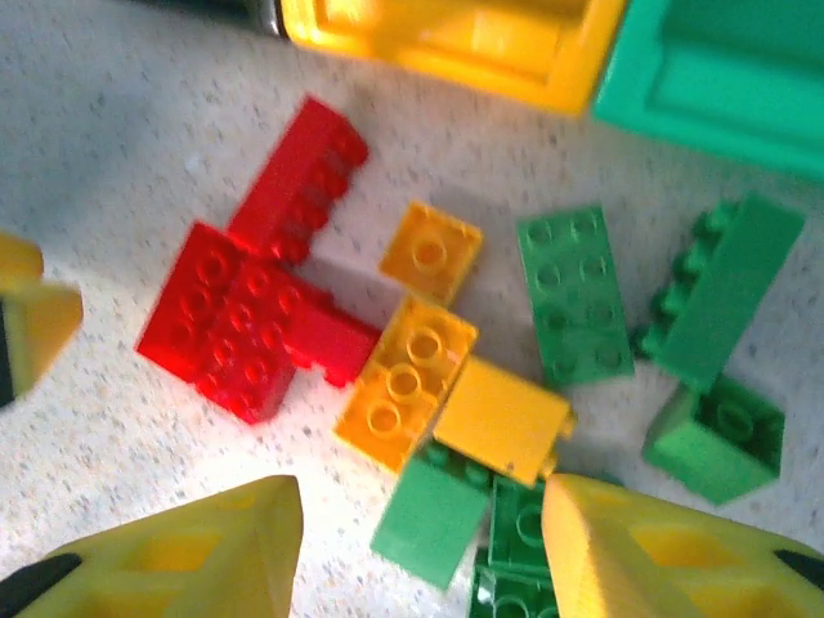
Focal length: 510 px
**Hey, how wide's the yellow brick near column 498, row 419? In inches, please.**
It's about 1.5 inches across.

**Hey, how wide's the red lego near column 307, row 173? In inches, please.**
It's about 1.2 inches across.

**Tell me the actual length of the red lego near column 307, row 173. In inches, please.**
It comes to about 2.4 inches.

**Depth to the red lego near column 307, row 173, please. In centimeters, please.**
About 19.4 centimeters.

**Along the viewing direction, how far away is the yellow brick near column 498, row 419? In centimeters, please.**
Around 17.5 centimeters.

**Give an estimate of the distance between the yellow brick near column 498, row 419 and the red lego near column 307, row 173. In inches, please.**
They're about 4.6 inches apart.

